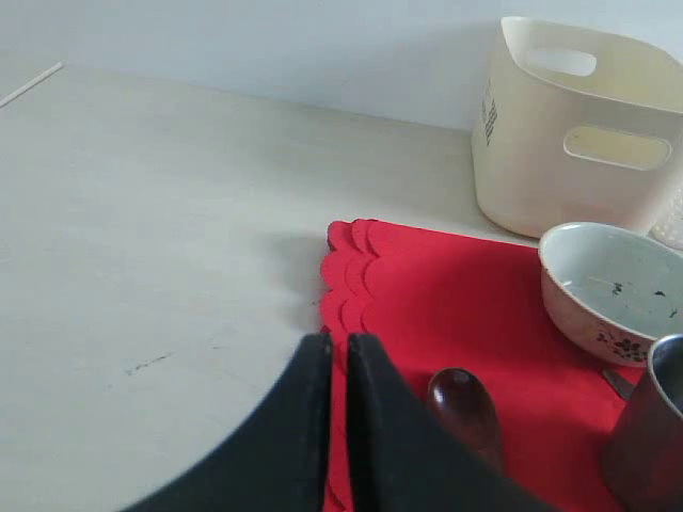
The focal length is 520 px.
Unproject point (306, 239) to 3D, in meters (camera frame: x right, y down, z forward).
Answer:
(-0.027, 0.006, 0.432)

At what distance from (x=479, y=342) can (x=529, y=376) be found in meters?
0.036

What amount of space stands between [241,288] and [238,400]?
0.308 feet

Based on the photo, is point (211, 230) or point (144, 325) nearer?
point (144, 325)

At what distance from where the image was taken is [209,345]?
330 mm

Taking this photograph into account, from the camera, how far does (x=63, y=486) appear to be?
250 mm

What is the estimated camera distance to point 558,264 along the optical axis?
1.322ft

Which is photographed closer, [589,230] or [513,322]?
[513,322]

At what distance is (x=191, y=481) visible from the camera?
2.49 inches

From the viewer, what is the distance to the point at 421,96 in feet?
2.098

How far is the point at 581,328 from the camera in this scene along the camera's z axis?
333mm

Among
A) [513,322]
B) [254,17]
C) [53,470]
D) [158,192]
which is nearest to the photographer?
[53,470]

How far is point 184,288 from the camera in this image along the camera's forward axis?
367 mm

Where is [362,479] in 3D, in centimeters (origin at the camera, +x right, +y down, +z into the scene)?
(0.4, 4.3, 9.1)

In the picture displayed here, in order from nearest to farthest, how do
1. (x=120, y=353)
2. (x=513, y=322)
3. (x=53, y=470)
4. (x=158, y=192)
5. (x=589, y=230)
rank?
1. (x=53, y=470)
2. (x=120, y=353)
3. (x=513, y=322)
4. (x=589, y=230)
5. (x=158, y=192)

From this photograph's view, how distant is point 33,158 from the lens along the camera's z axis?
0.477 m

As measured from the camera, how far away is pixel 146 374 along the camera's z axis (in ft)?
1.005

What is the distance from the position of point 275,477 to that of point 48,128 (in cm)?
55.3

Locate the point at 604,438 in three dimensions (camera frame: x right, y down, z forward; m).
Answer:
(0.149, 0.116, 0.299)

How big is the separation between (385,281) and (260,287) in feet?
0.297

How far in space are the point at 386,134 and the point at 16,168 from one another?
0.376 metres

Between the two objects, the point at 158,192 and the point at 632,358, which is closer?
the point at 632,358

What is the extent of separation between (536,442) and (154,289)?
0.843 feet
